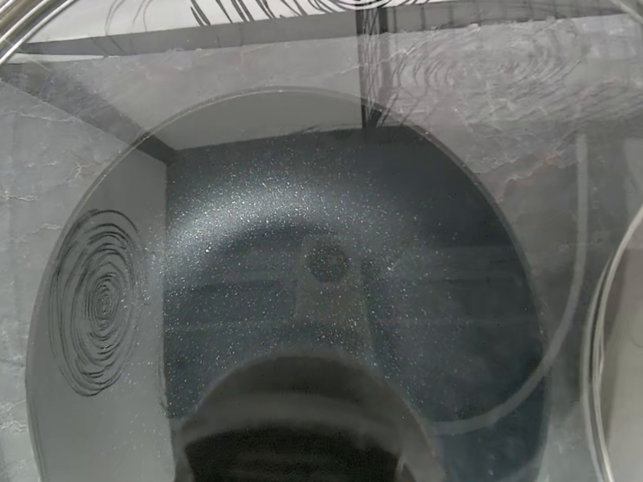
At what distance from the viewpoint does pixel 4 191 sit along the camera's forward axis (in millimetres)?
366

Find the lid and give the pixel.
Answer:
(284, 84)

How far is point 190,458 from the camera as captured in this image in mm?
76

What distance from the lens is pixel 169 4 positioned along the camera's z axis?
38.2 cm

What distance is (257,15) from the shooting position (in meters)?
0.400

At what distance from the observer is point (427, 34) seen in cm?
37.7

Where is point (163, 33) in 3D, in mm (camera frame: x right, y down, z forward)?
(-155, -189, 402)

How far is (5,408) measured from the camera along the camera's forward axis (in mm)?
342

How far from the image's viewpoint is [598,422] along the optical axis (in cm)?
25.8

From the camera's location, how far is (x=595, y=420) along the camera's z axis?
0.848ft
